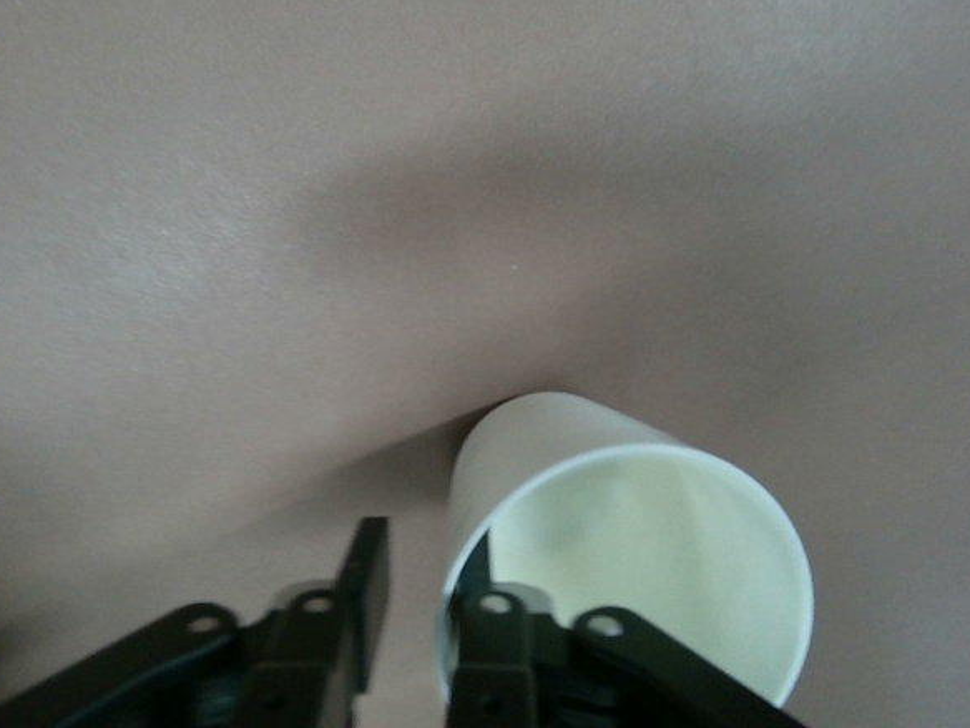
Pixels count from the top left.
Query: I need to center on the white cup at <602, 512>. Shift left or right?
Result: Right
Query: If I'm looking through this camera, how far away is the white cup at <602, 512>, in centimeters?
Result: Around 20.8 cm
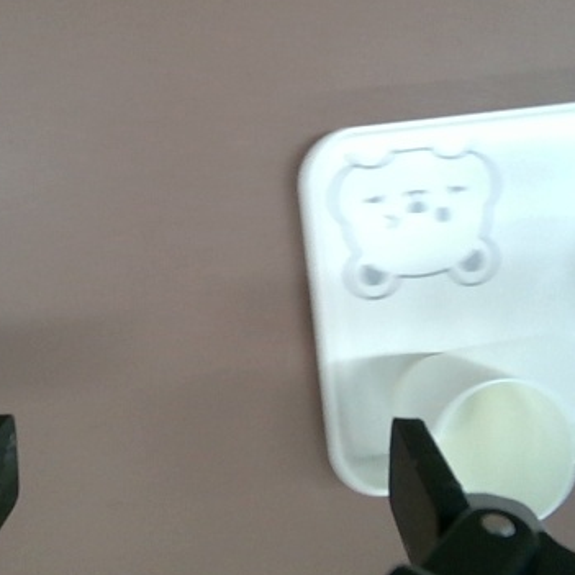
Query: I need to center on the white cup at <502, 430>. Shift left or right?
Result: Right
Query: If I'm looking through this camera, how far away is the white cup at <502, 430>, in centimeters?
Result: Around 36.8 cm
